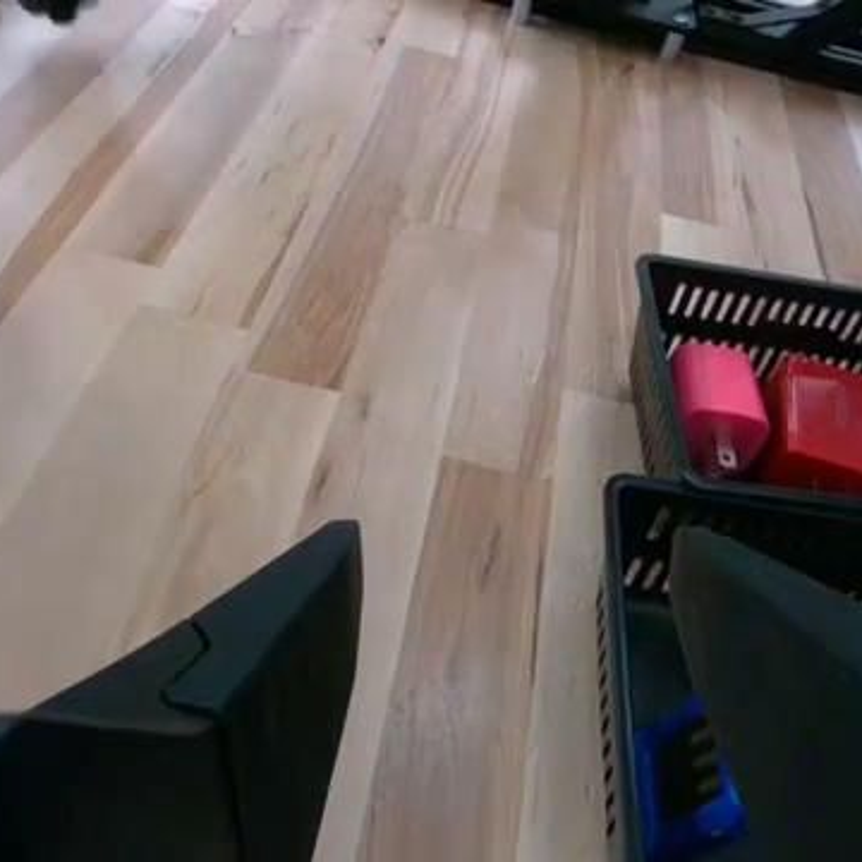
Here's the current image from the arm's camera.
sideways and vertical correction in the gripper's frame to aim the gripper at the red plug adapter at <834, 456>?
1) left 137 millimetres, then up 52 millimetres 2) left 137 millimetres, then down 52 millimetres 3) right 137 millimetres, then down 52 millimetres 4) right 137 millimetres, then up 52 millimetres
3) right 137 millimetres, then down 52 millimetres

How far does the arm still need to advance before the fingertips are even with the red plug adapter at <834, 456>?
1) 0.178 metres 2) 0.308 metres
1) 0.178 metres

